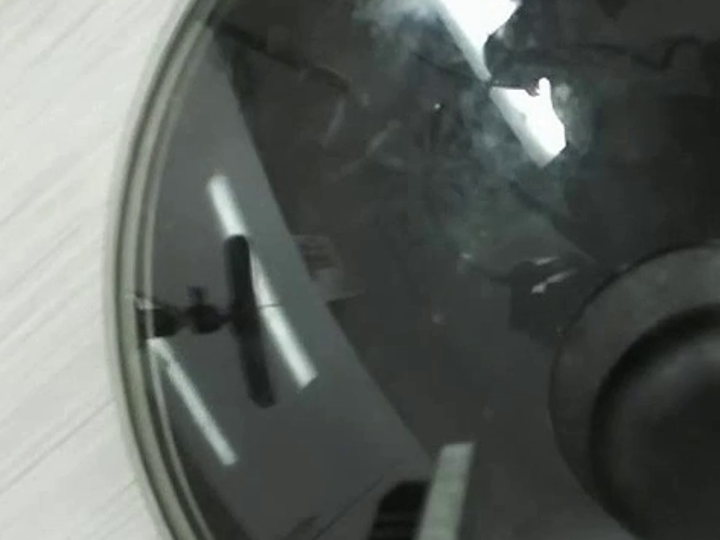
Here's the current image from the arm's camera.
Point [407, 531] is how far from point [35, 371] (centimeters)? 24
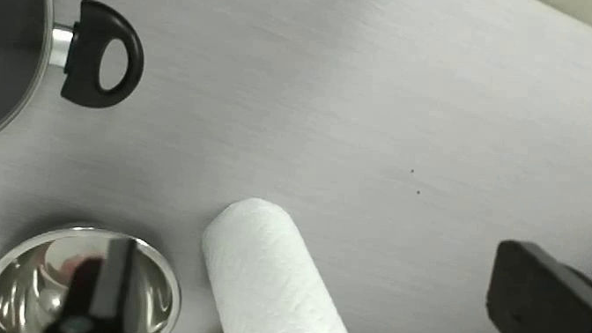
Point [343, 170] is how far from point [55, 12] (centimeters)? 30
